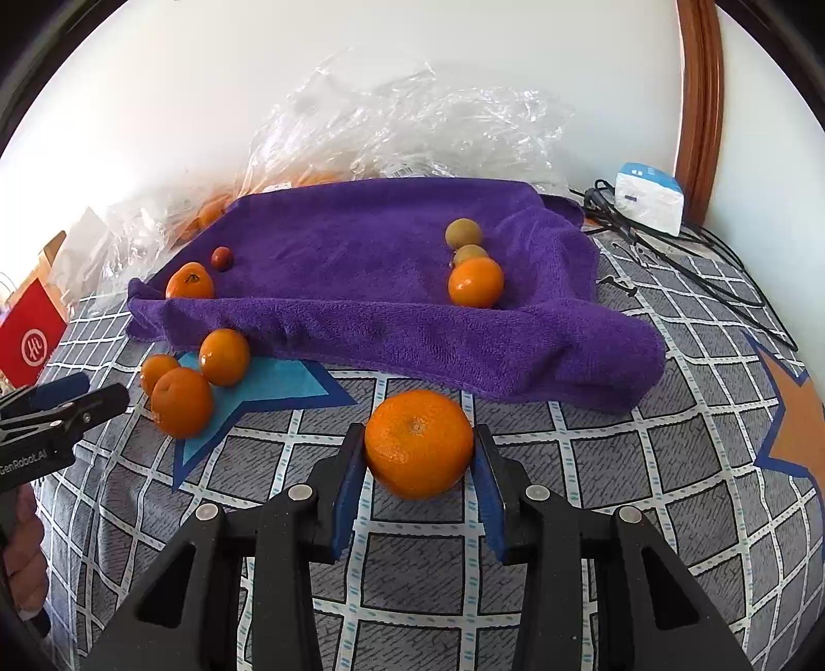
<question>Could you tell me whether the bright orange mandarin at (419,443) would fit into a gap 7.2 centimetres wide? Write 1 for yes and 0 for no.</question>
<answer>1</answer>
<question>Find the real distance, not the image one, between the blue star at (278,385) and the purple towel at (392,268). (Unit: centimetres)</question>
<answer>Best guess: 11.5 centimetres.</answer>
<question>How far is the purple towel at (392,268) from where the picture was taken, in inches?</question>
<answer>8.8 inches or so.</answer>
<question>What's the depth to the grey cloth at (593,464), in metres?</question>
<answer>0.118 metres.</answer>
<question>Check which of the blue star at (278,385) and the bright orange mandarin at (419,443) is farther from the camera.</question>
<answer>It would be the blue star.</answer>
